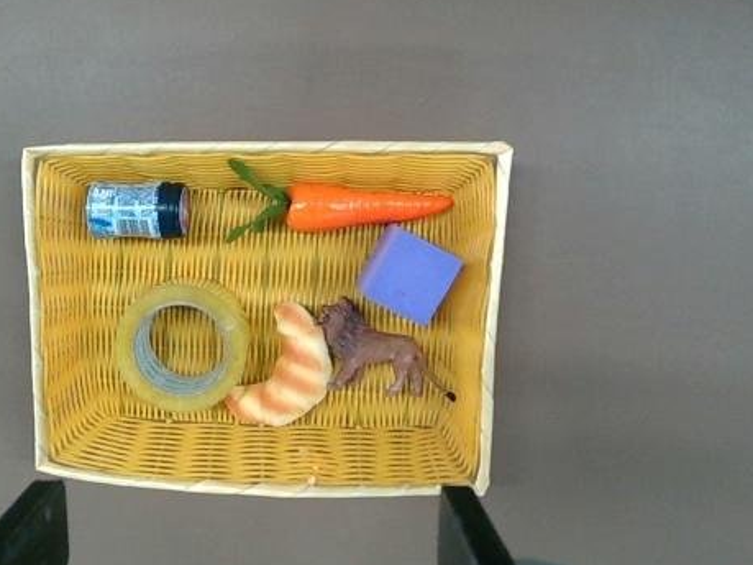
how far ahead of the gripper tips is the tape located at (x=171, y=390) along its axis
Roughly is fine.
38 cm

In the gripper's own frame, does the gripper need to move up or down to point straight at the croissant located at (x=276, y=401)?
down

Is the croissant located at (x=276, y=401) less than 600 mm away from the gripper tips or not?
yes

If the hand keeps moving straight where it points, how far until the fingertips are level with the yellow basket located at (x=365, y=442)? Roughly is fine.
39 cm

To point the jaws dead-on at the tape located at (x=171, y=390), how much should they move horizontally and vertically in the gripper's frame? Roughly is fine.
left 10 cm, then down 9 cm

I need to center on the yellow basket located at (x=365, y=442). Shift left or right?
right

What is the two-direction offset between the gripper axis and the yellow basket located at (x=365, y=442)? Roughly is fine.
right 7 cm, then down 14 cm

